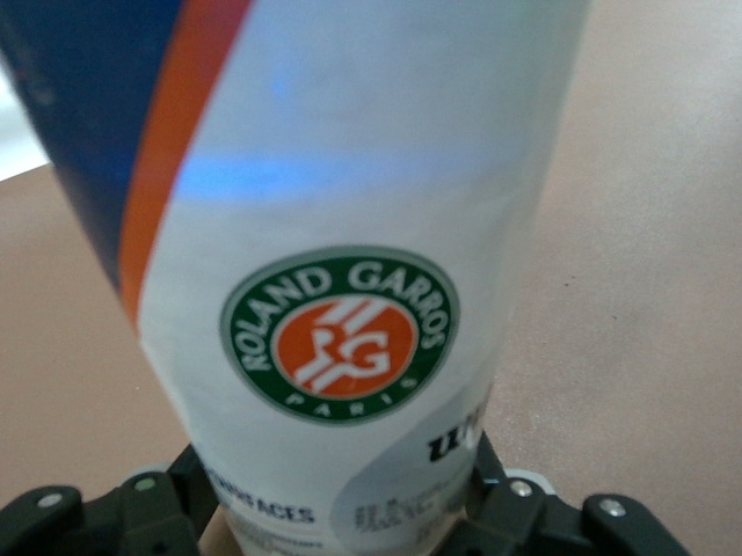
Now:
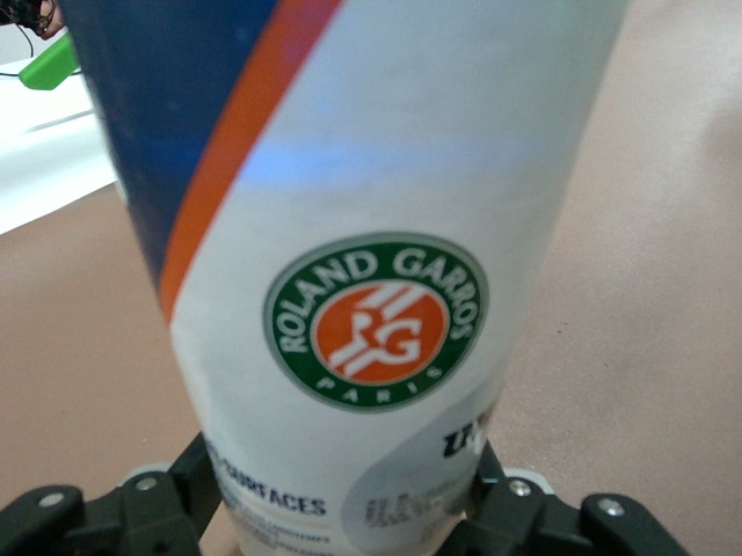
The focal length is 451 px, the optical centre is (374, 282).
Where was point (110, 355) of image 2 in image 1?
[102, 306]
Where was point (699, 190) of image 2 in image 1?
[714, 147]
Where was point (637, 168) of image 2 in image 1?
[649, 125]
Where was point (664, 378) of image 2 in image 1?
[675, 330]
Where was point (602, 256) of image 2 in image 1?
[611, 211]
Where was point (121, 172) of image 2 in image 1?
moved
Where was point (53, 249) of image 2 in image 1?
[44, 203]
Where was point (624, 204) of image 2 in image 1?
[635, 161]
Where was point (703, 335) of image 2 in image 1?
[715, 289]
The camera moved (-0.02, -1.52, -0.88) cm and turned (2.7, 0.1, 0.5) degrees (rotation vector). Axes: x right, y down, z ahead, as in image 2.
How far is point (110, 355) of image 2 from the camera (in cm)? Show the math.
In image 1: (102, 306)
Lens distortion: small
Corrected for the turn = (102, 306) rotated by (-2.7, -0.1, -0.5) degrees = (100, 330)
Disparity in y = 330 - 355 = -25 px
Pixels from centre = 330 - 282 = 48 px
Depth = (focal length × move down - pixels from centre × move ahead) / disparity = (451 × (-1.52) - 48 × (-0.88)) / (-25) = (-685.52 - (-42.24)) / (-25) = -643.28 / (-25) = 25.7 cm
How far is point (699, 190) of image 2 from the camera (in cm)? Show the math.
In image 1: (714, 147)
Lens distortion: small
Corrected for the turn = (714, 147) rotated by (-2.7, -0.1, -0.5) degrees = (707, 167)
Disparity in y = 167 - 190 = -23 px
Pixels from centre = 167 - 282 = -115 px
Depth = (focal length × move down - pixels from centre × move ahead) / disparity = (451 × (-1.52) - (-115) × (-0.88)) / (-23) = (-685.52 - 101.2) / (-23) = -786.72 / (-23) = 34.2 cm
